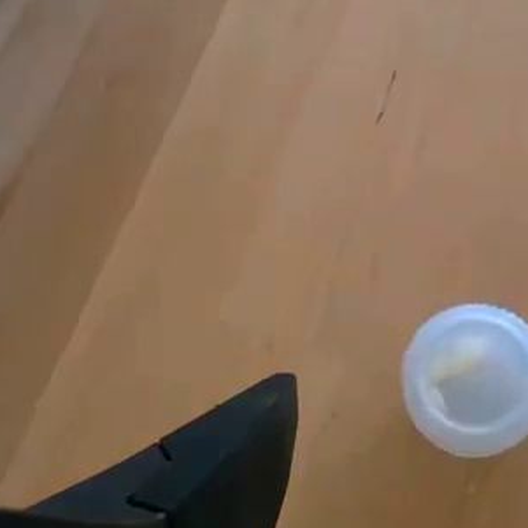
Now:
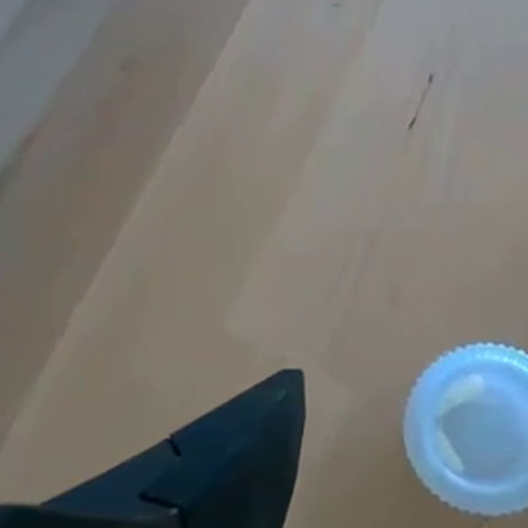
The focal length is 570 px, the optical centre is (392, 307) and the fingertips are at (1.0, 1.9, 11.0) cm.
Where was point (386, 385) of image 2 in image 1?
[375, 355]
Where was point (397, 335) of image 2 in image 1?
[381, 309]
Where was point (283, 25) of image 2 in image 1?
[255, 31]
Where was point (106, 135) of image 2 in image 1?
[98, 148]
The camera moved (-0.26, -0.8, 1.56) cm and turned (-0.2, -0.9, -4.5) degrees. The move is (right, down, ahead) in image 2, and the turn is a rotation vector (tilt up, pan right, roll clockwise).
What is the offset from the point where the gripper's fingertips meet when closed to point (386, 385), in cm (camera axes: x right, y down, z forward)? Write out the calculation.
In image 1: (375, 355)
Lens distortion: small
With the camera's turn undone = (375, 355) rotated by (0.2, 0.9, 4.5) degrees = (380, 352)
Disparity in y = 352 - 385 = -33 px
Pixels from centre = 352 - 307 = 45 px
Depth = (focal length * move down - pixels from centre * move ahead) / disparity = (570 * (-0.8) - 45 * 1.56) / (-33) = (-456 - 70.2) / (-33) = -526.2 / (-33) = 15.9 cm
Right of the camera = (x - centre x) * depth / focal length = (386 - 392) * 15.9 / 570 = -0.2 cm
Down from the camera = (y - centre y) * depth / focal length = (385 - 307) * 15.9 / 570 = 2.2 cm
Offset = (right, down, depth) - fingertips = (-0.2, 2.2, 15.9) - (1.0, 1.9, 11.0) = (-1.2, 0.3, 4.9) cm
Between the fingers? no
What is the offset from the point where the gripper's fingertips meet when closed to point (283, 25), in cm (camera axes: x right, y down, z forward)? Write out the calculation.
In image 1: (255, 31)
Lens distortion: small
With the camera's turn undone = (255, 31) rotated by (0.2, 0.9, 4.5) degrees = (286, 20)
Disparity in y = 20 - 25 = -5 px, too small to triangulate
Estimated depth ~ 20.1 cm
Right of the camera = (x - centre x) * depth / focal length = (283 - 392) * 20.1 / 570 = -3.8 cm
Down from the camera = (y - centre y) * depth / focal length = (25 - 307) * 20.1 / 570 = -9.9 cm
Offset = (right, down, depth) - fingertips = (-3.8, -9.9, 20.1) - (1.0, 1.9, 11.0) = (-4.8, -11.8, 9.1) cm
Between the fingers? no
